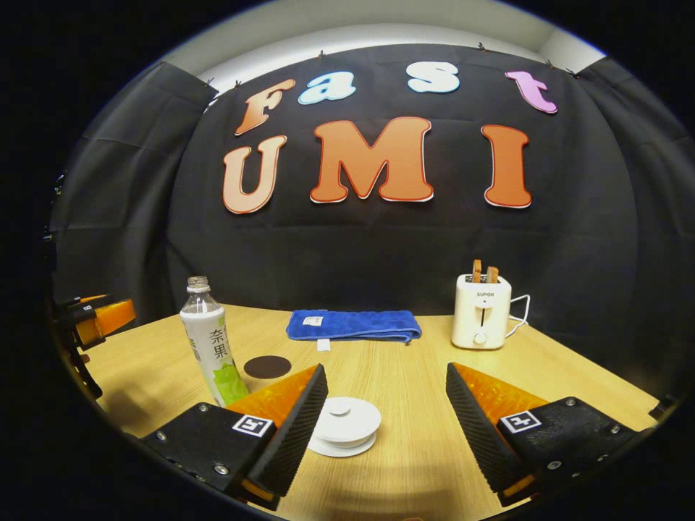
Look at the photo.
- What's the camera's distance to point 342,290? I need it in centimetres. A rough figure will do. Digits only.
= 73
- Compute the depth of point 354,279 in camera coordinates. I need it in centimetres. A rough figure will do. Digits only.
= 72
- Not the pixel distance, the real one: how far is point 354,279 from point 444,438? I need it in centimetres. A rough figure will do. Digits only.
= 58
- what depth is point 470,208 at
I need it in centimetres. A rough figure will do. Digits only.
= 61
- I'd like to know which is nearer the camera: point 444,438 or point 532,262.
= point 444,438
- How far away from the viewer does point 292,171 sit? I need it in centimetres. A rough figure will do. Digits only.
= 71
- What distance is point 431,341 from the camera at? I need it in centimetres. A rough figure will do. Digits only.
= 51
